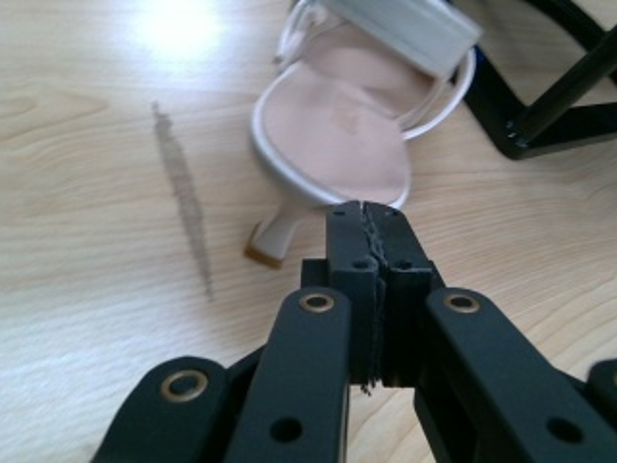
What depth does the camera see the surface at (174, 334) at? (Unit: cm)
Approximately 14.1 centimeters.

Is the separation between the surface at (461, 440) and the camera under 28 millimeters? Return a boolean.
False

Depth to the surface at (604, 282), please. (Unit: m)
About 0.239 meters.

